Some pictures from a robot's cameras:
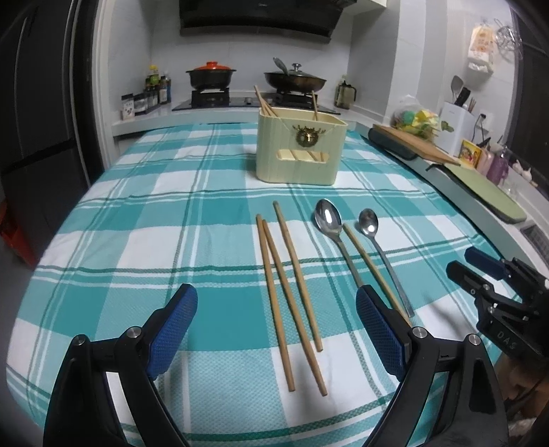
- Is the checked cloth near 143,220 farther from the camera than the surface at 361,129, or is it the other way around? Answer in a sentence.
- The surface at 361,129 is further away.
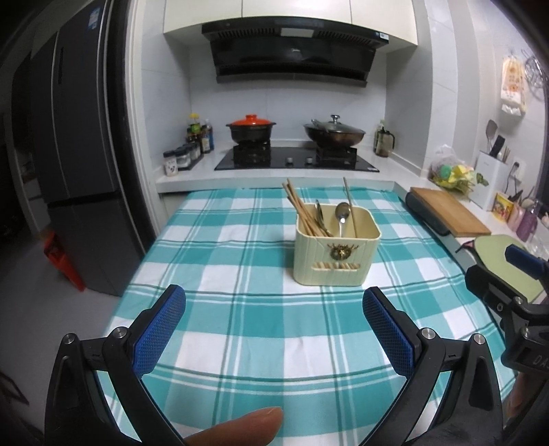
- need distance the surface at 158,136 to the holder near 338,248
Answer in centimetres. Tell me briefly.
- roughly 85.5 centimeters
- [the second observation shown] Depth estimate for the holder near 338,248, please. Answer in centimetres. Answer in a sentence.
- It's about 35.6 centimeters away.
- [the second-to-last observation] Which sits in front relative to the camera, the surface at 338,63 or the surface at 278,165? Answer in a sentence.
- That would be the surface at 278,165.
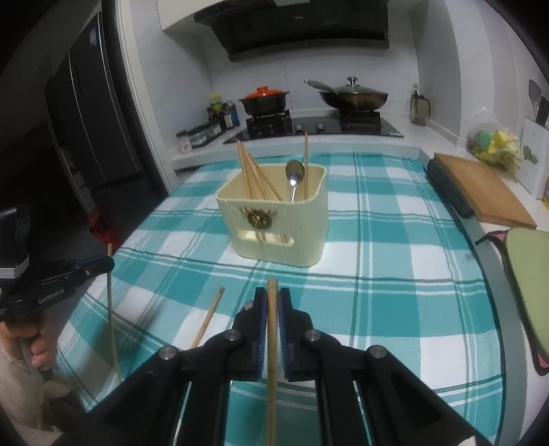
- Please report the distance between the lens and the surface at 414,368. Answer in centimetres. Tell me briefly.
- Looks like 17.4 centimeters.
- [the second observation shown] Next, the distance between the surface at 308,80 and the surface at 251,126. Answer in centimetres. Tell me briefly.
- Just about 54.1 centimeters.
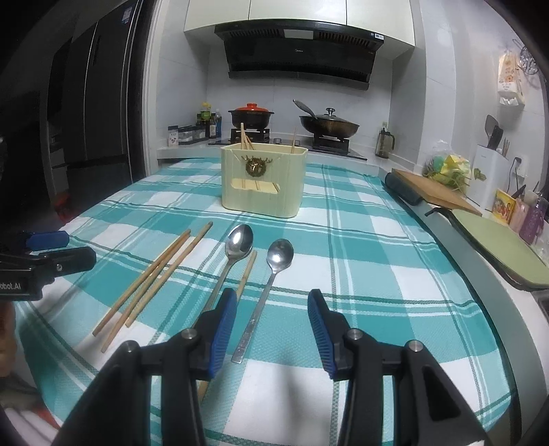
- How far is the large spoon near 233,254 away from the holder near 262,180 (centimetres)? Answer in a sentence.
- I get 16.0 centimeters.
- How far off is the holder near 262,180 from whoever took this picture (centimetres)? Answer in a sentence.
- The holder near 262,180 sits about 37.5 centimeters away.
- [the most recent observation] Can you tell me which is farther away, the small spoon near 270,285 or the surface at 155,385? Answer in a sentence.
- I think the small spoon near 270,285.
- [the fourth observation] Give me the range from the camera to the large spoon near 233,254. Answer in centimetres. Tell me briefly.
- About 28.3 centimeters from the camera.
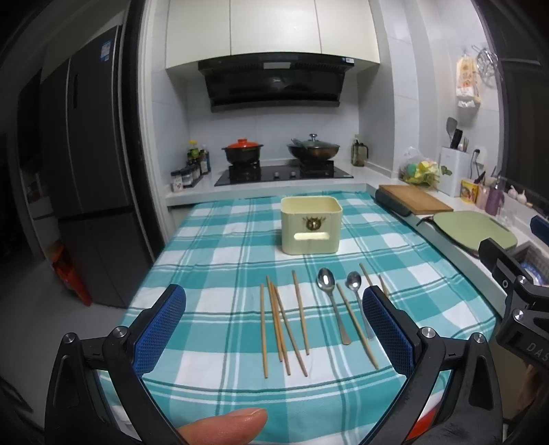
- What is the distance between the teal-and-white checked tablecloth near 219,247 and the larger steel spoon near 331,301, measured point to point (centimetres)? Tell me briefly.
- Best guess: 36.7 centimeters.
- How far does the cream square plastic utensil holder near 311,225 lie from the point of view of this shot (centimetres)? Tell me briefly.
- 52.5 centimeters.
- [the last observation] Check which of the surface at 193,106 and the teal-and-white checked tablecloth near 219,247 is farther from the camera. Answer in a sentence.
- The surface at 193,106 is farther.
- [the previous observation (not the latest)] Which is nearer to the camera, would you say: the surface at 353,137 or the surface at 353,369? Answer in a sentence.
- The surface at 353,369 is closest.
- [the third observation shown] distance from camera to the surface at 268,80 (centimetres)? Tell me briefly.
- Somewhere near 97.9 centimeters.
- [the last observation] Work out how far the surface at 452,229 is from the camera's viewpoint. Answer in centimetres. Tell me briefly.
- Close to 47.4 centimeters.
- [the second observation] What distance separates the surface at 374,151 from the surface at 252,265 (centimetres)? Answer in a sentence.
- I'd say 119.4 centimeters.
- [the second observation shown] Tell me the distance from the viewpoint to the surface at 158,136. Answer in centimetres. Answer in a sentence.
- The surface at 158,136 sits about 76.4 centimeters away.
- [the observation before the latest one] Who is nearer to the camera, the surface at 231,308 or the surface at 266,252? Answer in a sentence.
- I'd say the surface at 231,308.
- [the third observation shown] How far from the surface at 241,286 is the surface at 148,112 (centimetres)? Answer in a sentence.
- The distance is about 83.9 centimeters.
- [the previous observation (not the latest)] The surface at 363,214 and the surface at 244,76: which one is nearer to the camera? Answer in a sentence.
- It's the surface at 363,214.
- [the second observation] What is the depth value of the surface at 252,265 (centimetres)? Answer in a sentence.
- The surface at 252,265 sits about 46.9 centimeters away.
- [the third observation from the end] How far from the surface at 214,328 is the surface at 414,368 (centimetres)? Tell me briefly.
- Somewhere around 27.8 centimeters.
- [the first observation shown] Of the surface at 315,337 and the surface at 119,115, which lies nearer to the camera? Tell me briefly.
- The surface at 315,337, I think.
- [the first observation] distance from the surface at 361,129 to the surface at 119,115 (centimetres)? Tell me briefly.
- 102.5 centimeters
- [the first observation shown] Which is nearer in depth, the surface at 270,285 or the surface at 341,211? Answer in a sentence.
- The surface at 270,285 sits closer.
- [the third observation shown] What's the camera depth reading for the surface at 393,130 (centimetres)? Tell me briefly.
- 67.2 centimeters, roughly.
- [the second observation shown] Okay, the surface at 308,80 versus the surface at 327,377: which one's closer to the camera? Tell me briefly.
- The surface at 327,377.
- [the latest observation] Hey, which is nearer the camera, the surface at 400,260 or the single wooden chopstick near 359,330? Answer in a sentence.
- The single wooden chopstick near 359,330 is closer to the camera.
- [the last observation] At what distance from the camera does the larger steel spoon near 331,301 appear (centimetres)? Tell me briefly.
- Approximately 40.5 centimeters.
